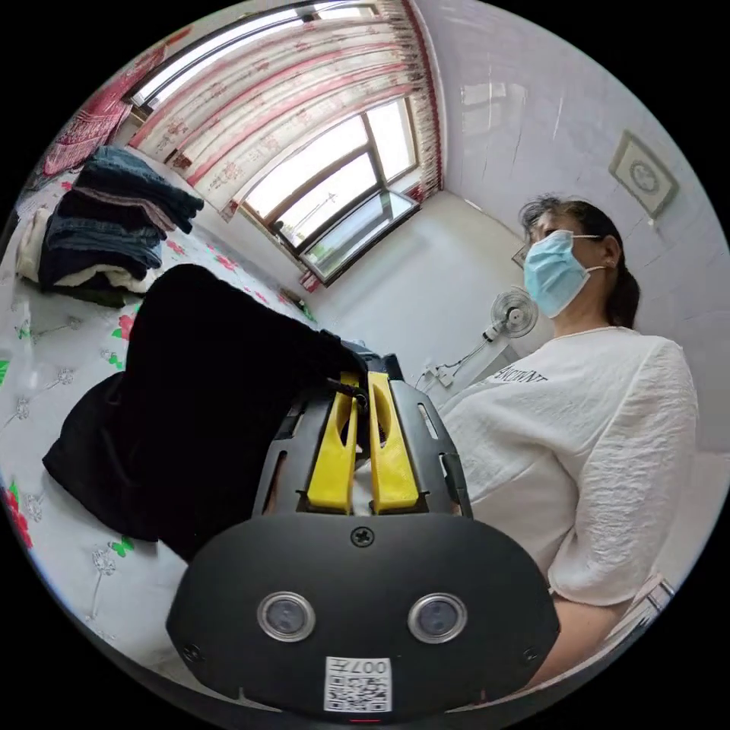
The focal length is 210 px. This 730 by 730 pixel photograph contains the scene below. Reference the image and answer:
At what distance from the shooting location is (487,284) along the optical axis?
2108 mm

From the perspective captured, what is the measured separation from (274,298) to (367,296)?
1090 mm

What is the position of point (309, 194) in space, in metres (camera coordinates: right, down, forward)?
(-0.632, -1.913, 1.814)

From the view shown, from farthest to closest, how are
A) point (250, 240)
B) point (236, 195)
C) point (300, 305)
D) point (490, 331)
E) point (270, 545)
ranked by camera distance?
point (300, 305) → point (490, 331) → point (250, 240) → point (236, 195) → point (270, 545)

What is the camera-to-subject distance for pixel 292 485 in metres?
0.063

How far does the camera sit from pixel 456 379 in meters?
2.168

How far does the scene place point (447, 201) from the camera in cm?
227.1

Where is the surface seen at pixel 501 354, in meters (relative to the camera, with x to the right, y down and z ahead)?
(1.460, -0.167, 2.052)

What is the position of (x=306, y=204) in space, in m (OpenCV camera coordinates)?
(-0.681, -1.837, 1.908)

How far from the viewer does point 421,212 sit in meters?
2.350

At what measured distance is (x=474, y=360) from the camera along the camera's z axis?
2.127 meters

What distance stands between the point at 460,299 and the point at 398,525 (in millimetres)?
2524

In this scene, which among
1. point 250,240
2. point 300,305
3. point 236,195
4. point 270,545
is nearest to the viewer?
point 270,545

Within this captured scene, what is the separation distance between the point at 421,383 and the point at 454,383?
0.355m

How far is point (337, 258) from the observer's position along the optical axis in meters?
2.482

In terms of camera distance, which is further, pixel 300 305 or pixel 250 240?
pixel 300 305

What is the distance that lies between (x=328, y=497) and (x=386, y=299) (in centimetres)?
252.3

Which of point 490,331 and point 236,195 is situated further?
point 490,331

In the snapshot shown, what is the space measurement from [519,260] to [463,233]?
30.59 inches

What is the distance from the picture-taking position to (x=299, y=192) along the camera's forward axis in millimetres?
1711

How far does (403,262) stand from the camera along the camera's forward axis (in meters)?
2.386

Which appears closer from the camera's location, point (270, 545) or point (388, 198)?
point (270, 545)

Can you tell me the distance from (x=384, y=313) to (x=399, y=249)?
867mm
